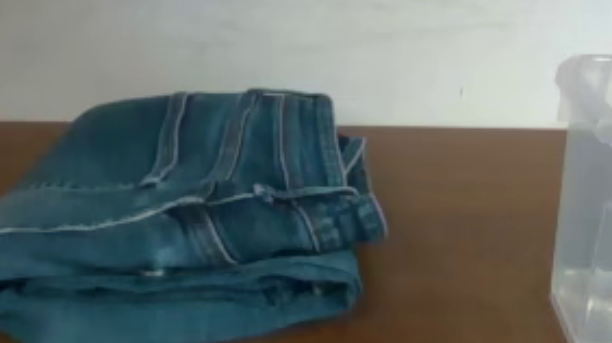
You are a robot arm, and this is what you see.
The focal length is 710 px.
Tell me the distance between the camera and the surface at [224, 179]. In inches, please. 16.2
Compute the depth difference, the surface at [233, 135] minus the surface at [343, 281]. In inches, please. 4.1
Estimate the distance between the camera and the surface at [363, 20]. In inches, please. 23.5
